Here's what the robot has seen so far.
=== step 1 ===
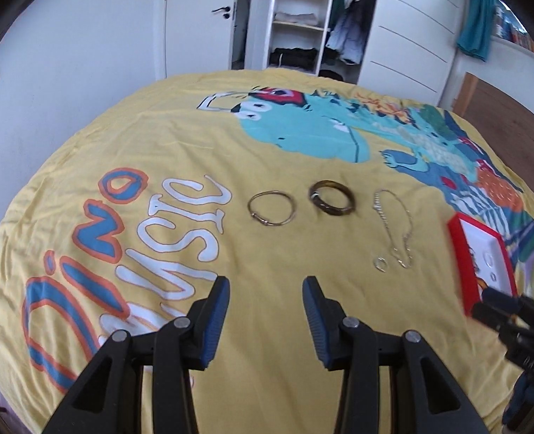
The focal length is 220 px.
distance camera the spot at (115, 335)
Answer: Roughly 59 mm.
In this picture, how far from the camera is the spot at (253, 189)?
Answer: Roughly 328 mm.
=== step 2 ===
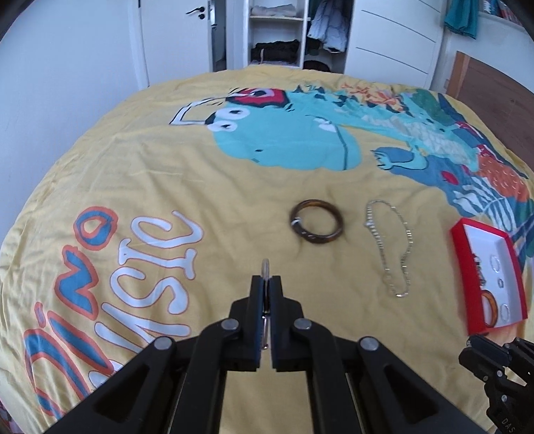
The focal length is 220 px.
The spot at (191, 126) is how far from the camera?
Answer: Roughly 467 mm.
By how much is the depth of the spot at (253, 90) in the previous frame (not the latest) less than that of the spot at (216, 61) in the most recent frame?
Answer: 702 mm.
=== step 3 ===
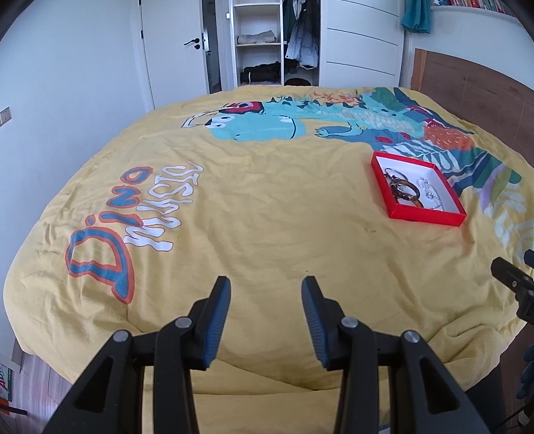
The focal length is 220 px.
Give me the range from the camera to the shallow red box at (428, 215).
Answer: Roughly 345 mm.
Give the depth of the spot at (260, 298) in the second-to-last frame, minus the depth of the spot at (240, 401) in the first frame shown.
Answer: -40 mm.
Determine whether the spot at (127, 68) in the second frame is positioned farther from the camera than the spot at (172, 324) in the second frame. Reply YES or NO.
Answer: YES.
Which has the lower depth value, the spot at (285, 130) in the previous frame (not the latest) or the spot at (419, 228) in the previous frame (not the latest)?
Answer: The spot at (419, 228) in the previous frame (not the latest).
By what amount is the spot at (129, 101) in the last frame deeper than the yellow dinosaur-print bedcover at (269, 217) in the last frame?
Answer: Roughly 1313 mm.
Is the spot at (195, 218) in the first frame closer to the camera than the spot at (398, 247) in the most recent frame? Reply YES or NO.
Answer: YES.
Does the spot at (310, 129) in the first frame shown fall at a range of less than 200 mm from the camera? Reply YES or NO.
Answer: NO.
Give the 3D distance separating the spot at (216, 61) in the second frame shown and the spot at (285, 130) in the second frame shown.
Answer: Roughly 1480 mm.
